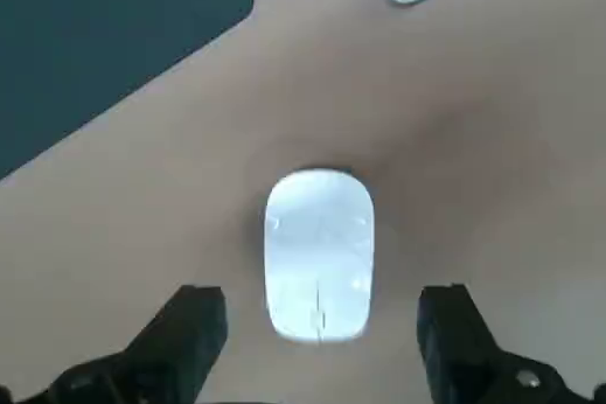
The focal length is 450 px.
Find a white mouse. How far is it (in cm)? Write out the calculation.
Location: (319, 231)
Opposite edges: (265, 255), (373, 255)
Size in pixels = 373 - 265 = 108 px
Physical size ≈ 5.8 cm
Distance from the camera = focal length * physical size / size in pixels = 450 * 5.8 / 108 = 24.2 cm
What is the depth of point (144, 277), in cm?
26.9
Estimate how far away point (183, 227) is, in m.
0.257
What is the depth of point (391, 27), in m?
0.218
